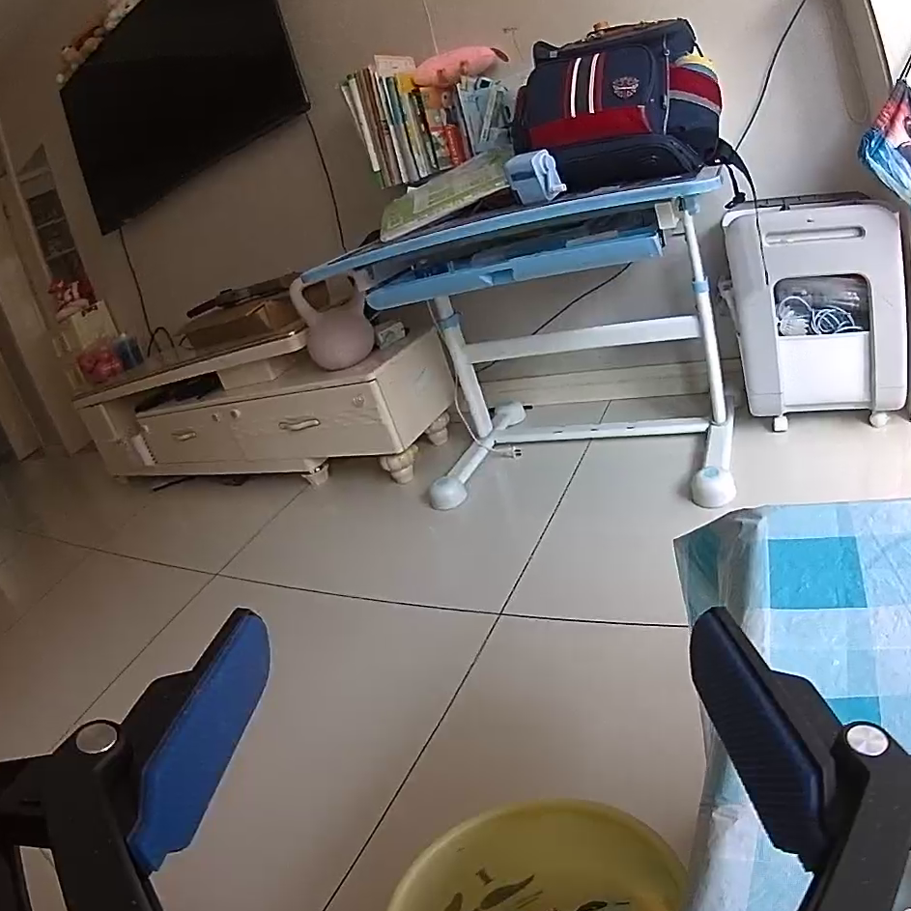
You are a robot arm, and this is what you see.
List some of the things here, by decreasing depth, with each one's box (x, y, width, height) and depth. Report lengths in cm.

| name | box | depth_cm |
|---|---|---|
| white rolling cabinet | [723, 195, 186, 237] | 101.1 |
| blue study desk | [303, 169, 432, 340] | 94.5 |
| navy blue backpack | [513, 18, 234, 172] | 76.1 |

